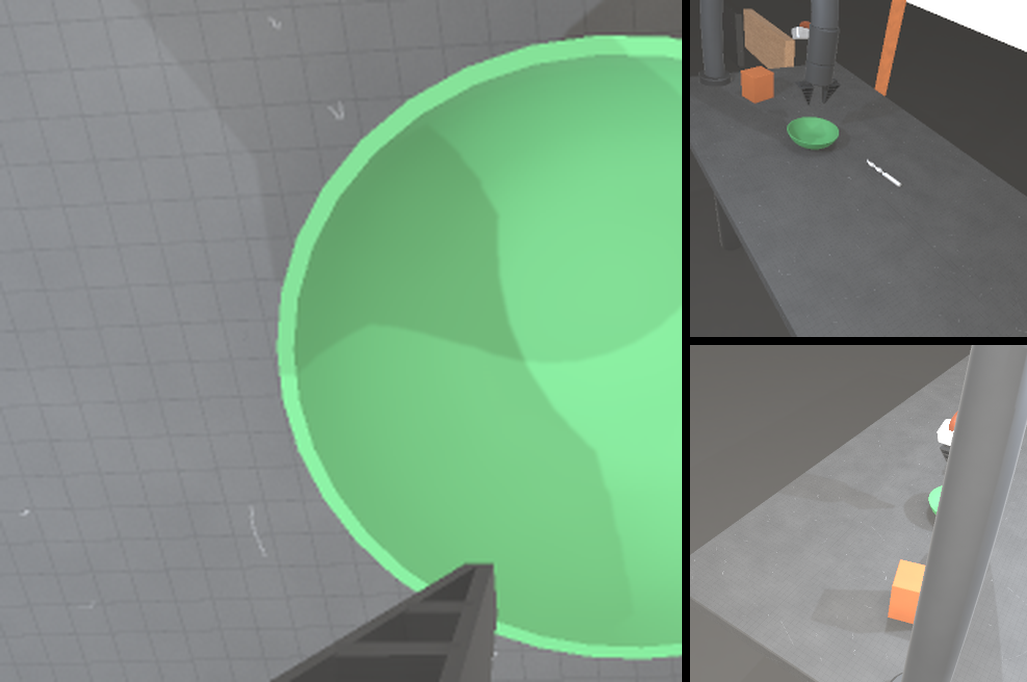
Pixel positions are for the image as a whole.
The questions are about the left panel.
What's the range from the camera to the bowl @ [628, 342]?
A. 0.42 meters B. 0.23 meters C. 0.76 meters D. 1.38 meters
B
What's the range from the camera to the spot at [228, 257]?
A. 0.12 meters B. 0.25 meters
B
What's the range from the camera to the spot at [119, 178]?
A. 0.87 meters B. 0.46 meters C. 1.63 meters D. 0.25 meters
D
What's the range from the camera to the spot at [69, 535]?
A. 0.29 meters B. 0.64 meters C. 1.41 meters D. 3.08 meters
A
